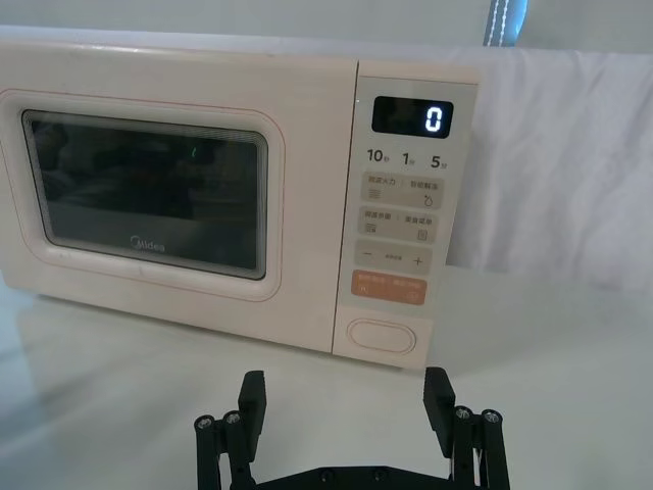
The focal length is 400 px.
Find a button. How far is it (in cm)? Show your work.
Location: (380, 337)
Edges: (347, 331), (415, 340)
Size in pixels = √((415 - 347)² + (340 - 331)²) = 69 px
True size ≈ 5.6 cm
Depth = focal length × true size / size in pixels = 400 × 5.6 / 69 = 32.5 cm
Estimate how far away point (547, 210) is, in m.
0.579
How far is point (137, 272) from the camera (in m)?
0.367
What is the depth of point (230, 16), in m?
0.706
